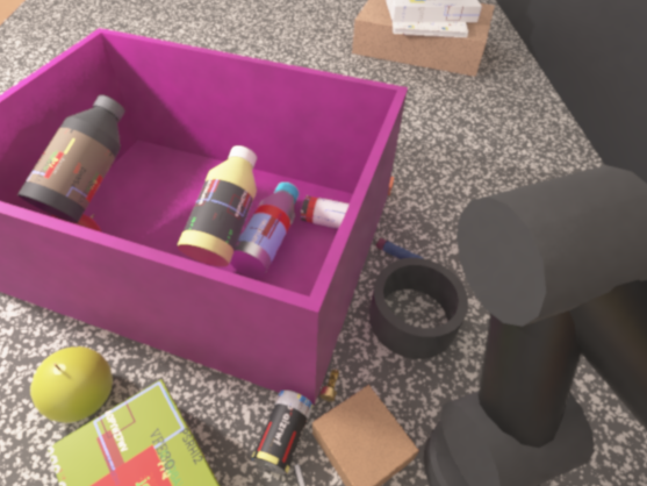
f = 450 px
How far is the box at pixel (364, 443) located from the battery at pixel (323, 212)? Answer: Roughly 27.1 centimeters.
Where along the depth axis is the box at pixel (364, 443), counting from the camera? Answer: Roughly 38.8 centimeters.
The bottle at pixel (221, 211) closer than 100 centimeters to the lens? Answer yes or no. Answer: Yes.
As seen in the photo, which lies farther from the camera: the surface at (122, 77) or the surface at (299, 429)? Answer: The surface at (122, 77).
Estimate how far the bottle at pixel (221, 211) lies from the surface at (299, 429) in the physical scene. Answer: Roughly 22.6 centimeters.
